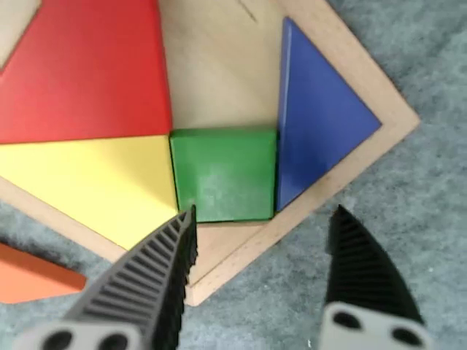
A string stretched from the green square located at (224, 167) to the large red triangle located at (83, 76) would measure 5 cm.
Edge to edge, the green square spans 4 cm.
